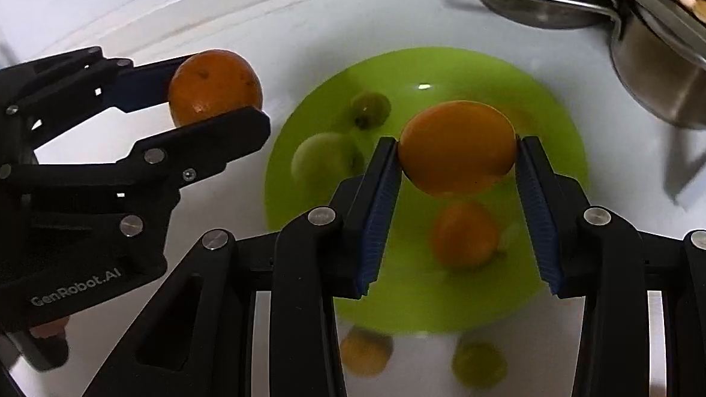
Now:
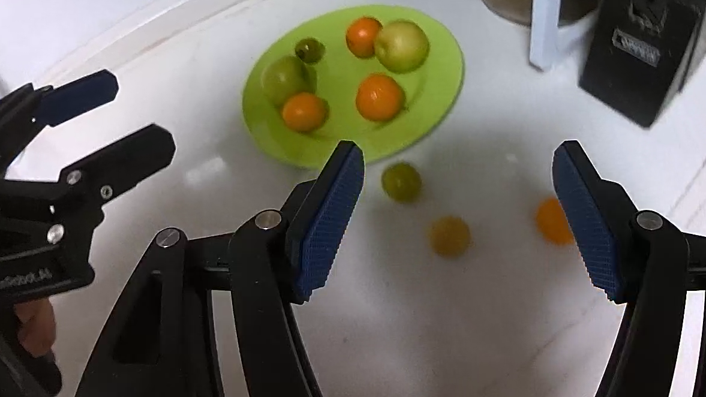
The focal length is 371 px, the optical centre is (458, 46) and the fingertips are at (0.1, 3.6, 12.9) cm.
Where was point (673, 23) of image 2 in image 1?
out of view
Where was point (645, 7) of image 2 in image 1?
out of view
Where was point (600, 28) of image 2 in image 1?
out of view
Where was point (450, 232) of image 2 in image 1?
out of view
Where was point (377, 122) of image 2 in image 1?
[454, 270]
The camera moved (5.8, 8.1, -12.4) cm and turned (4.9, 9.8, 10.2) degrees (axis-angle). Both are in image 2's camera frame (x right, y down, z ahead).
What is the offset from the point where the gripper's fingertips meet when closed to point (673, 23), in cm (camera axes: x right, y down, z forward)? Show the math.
Match in image 1: out of view, so can't triangulate
Estimated depth ≈ 23.8 cm
Right of the camera ≈ 15.7 cm
Down from the camera ≈ -1.7 cm
Offset = (right, down, depth) − fingertips = (15.7, -1.7, 23.8) − (0.1, 3.6, 12.9) = (15.6, -5.3, 10.9) cm
Would closing now pinch that exact spot? no
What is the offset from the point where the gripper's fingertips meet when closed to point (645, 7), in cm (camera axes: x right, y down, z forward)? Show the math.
Match in image 1: out of view, so can't triangulate
Estimated depth ≈ 25.0 cm
Right of the camera ≈ 14.0 cm
Down from the camera ≈ -2.9 cm
Offset = (right, down, depth) − fingertips = (14.0, -2.9, 25.0) − (0.1, 3.6, 12.9) = (13.9, -6.5, 12.1) cm
Would closing now pinch that exact spot? no
